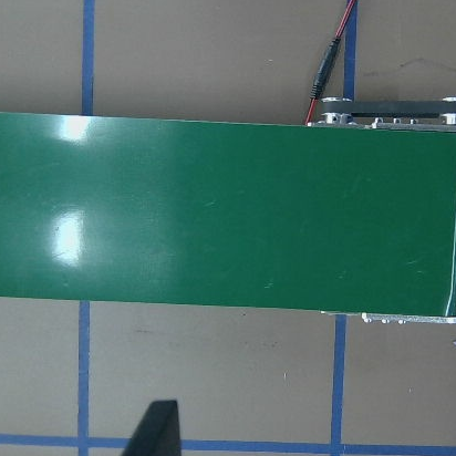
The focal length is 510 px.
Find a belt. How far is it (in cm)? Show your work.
Pixel: (197, 213)
Edge pixels: (204, 122), (204, 304)
Span in pixels = 304 - 122 = 182 px
Physical span ≈ 14.8 cm
Distance from the camera = focal length · physical span / span in pixels = 510 · 14.8 / 182 = 41.5 cm
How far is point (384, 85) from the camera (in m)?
0.476
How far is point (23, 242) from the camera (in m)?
0.415
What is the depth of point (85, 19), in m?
0.470
